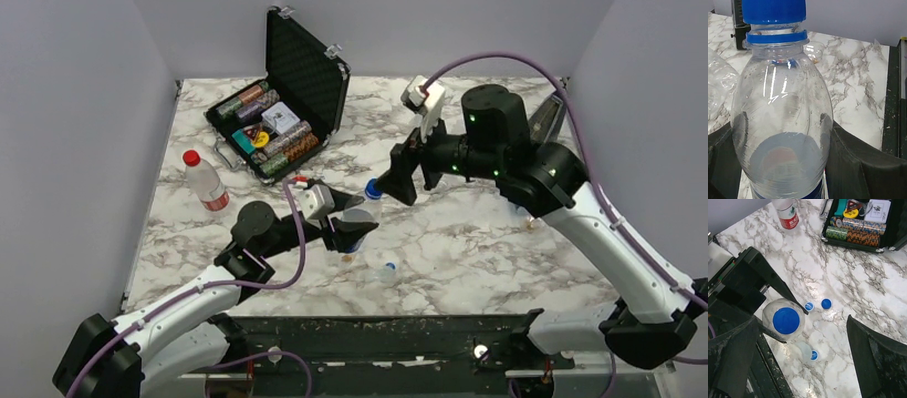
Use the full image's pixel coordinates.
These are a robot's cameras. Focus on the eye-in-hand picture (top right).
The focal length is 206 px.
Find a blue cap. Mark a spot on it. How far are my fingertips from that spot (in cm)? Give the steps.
Where the fingertips would meet: at (784, 120), depth ≈ 14.9 cm
Blue cap: at (773, 6), depth ≈ 8.4 cm
Ahead = object depth - fingertip depth = 8.4 - 14.9 = -6.5 cm
Right of the fingertips ≈ -0.2 cm
Down from the fingertips ≈ -5.5 cm
Straight-line distance = √(ahead² + right² + down²) = √((-6.5)² + (-0.2)² + (-5.5)²) = 8.5 cm
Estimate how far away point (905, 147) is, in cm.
40.1
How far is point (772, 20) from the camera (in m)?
0.09
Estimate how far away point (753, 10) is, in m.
0.09
